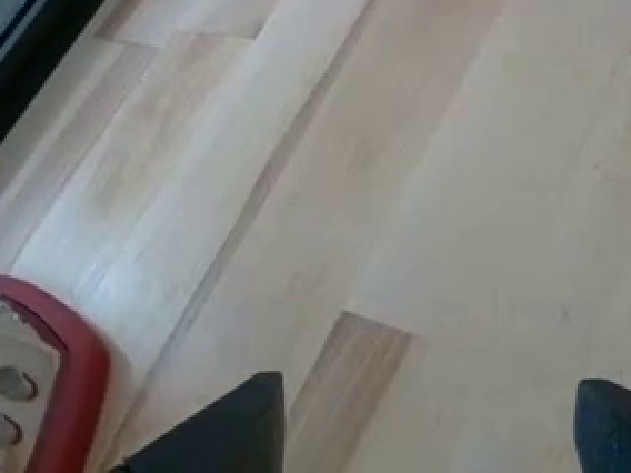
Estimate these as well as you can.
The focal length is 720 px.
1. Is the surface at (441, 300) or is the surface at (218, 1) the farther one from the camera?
the surface at (218, 1)
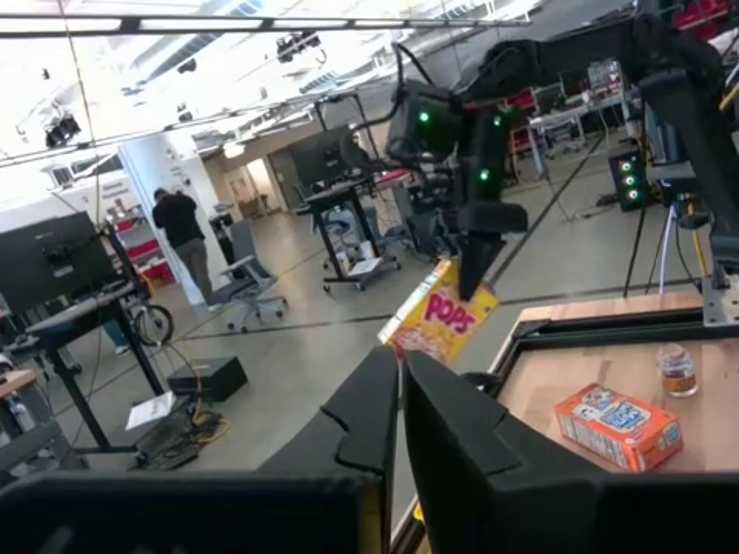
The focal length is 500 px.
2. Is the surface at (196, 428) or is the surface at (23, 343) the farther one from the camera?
the surface at (196, 428)
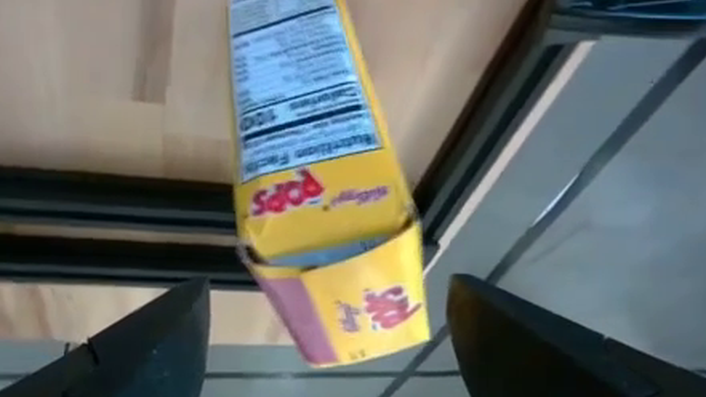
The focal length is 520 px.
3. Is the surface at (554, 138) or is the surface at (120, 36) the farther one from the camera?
the surface at (554, 138)
